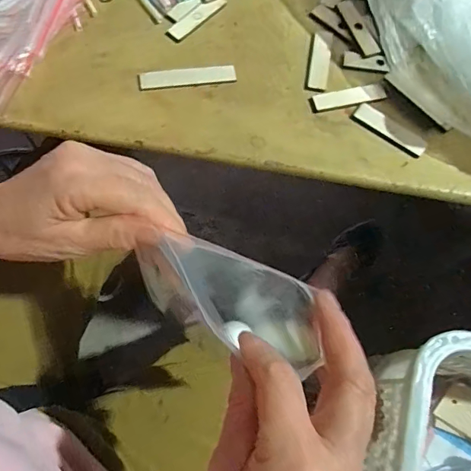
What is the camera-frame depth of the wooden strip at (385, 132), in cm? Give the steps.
Edge pixels: (355, 109), (425, 151)
Actual size parallel to the image plane ≈ 6.5 cm
Size in the image = √((425 - 355)² + (151 - 109)²) = 82 px
Focal length ≈ 430 px
Depth = focal length · actual size / size in the image = 430 · 6.5 / 82 = 34.1 cm
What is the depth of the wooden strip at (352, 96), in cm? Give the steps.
Edge pixels: (311, 104), (385, 91)
Actual size parallel to the image plane ≈ 6.1 cm
Size in the image = √((385 - 311)² + (104 - 91)²) = 75 px
Depth = focal length · actual size / size in the image = 430 · 6.1 / 75 = 35.0 cm
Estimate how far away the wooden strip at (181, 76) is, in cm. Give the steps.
Edge pixels: (138, 81), (236, 73)
Actual size parallel to the image plane ≈ 8.2 cm
Size in the image = √((236 - 138)² + (81 - 73)²) = 98 px
Depth = focal length · actual size / size in the image = 430 · 8.2 / 98 = 36.0 cm
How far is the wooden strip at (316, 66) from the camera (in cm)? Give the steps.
Edge pixels: (318, 34), (311, 90)
Actual size parallel to the image plane ≈ 4.8 cm
Size in the image = √((318 - 311)² + (90 - 34)²) = 56 px
Depth = focal length · actual size / size in the image = 430 · 4.8 / 56 = 36.9 cm
